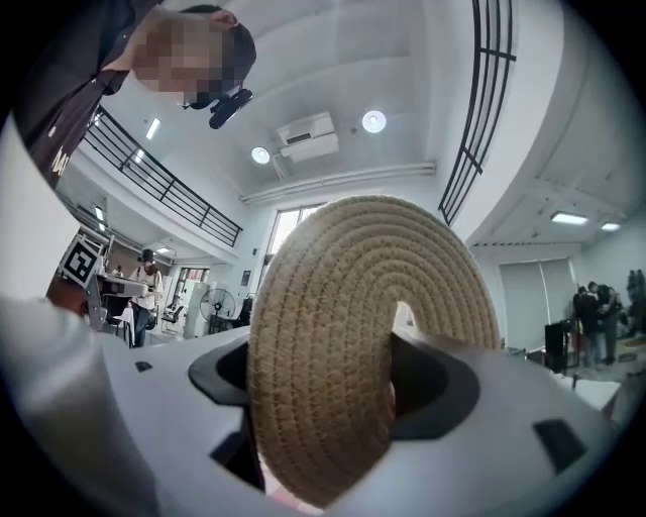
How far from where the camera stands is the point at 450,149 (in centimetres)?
213.5

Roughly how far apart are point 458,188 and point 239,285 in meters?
5.700

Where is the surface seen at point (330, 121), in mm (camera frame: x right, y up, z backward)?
(64, 3129, -2885)

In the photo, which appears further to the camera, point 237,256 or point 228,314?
point 237,256

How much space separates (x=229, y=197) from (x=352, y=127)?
4453mm

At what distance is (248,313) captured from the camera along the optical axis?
328.9 centimetres

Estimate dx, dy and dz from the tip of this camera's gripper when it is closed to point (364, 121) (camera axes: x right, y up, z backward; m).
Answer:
(0.802, 2.920, -2.486)

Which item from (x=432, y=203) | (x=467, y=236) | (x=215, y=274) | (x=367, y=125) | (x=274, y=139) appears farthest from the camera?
(x=215, y=274)

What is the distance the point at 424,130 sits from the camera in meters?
2.619

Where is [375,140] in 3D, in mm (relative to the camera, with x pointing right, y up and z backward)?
(1348, 3202, -3563)

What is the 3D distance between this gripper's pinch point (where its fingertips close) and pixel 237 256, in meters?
5.270

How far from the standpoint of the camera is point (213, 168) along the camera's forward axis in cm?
377.1

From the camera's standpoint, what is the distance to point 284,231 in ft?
15.520

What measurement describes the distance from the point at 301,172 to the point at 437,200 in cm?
424.7

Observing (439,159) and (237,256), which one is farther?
(237,256)

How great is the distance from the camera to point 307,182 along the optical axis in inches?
162.59

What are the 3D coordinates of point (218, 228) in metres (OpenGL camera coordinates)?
(-3.422, 0.828, -4.127)

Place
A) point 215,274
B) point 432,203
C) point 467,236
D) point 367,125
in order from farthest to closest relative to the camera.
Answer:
point 215,274
point 432,203
point 367,125
point 467,236

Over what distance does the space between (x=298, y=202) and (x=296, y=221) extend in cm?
63.6

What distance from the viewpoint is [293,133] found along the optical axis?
9.421ft

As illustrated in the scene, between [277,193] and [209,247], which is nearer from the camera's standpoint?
[209,247]

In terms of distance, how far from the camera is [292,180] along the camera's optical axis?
15.704 ft

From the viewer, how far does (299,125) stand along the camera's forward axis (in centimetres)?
300.2

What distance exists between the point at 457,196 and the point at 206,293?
21.265ft

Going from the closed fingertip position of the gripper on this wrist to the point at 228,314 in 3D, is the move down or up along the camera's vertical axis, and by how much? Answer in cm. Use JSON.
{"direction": "down", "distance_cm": 149.1}

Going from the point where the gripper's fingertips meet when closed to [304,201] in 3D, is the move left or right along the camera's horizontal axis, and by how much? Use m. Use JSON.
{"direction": "left", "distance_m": 0.735}

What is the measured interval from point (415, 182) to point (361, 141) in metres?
1.869
